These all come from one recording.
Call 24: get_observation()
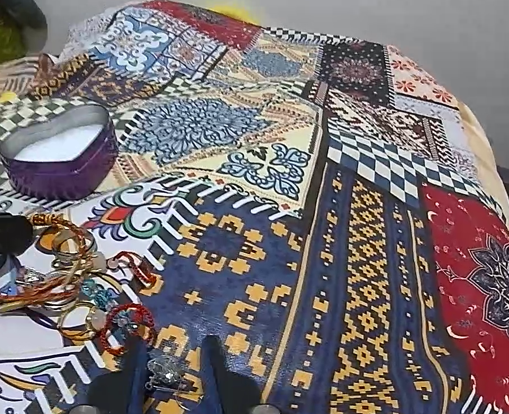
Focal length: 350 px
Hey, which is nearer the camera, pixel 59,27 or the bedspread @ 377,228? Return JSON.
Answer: {"value": "bedspread @ 377,228"}
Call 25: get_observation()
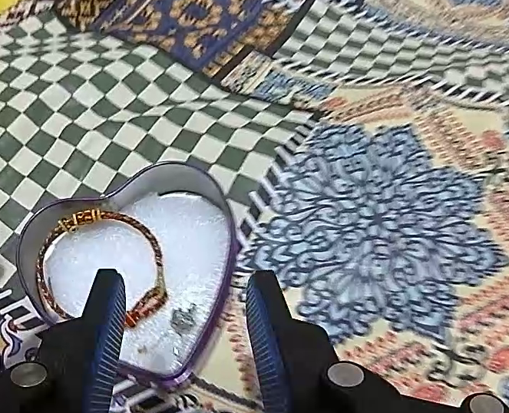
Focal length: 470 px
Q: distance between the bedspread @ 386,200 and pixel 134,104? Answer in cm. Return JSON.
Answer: {"value_cm": 16.2}
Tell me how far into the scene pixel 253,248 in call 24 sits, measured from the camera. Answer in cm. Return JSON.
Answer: {"value_cm": 16.8}
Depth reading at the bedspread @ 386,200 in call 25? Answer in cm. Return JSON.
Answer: {"value_cm": 24.4}
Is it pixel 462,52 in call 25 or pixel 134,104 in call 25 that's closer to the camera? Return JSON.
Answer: {"value": "pixel 134,104 in call 25"}
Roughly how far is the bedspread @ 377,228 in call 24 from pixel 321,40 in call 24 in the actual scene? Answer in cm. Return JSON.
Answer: {"value_cm": 64.3}
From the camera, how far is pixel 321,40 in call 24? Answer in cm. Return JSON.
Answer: {"value_cm": 72.2}
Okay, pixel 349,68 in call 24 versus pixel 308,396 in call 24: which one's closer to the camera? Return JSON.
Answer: {"value": "pixel 308,396 in call 24"}
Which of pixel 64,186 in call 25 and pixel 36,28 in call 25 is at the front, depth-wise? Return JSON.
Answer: {"value": "pixel 64,186 in call 25"}
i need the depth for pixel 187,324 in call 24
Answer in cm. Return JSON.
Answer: {"value_cm": 12.5}
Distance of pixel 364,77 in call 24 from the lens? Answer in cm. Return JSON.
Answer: {"value_cm": 62.3}
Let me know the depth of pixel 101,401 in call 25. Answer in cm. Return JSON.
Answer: {"value_cm": 8.5}
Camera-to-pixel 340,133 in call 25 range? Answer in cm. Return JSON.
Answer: {"value_cm": 26.6}
